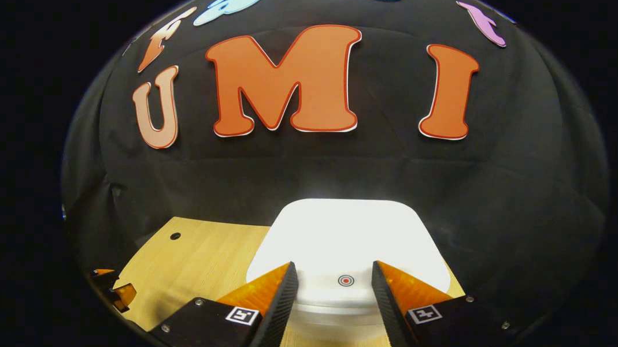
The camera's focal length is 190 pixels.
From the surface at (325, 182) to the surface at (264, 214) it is 23.3 cm.
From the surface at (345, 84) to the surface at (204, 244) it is 64.7 cm.
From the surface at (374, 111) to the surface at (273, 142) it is 23.9 cm.
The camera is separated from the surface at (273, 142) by 42.0 cm.
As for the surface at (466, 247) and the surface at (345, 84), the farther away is the surface at (466, 247).
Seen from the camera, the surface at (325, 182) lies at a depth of 46.3 cm.
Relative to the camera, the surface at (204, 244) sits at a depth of 50.0 cm.
